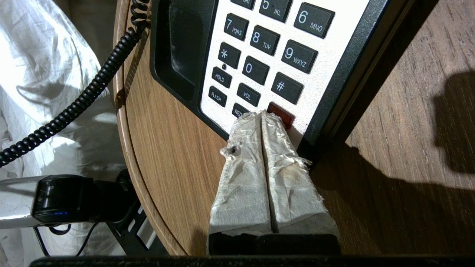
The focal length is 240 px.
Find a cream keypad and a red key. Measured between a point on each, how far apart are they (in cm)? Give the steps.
Cream keypad: pixel (267, 52), depth ≈ 11.3 cm
Red key: pixel (281, 114), depth ≈ 11.7 cm
Offset in the image plane ≈ 3.0 cm
Depth offset = 11.7 - 11.3 = 0.4 cm
Distance = √(offset in the image plane² + depth offset²) = √(3.0² + 0.4²) = 3.0 cm
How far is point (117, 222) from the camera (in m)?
0.54
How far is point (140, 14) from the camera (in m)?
0.23
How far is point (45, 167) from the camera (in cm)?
63.1
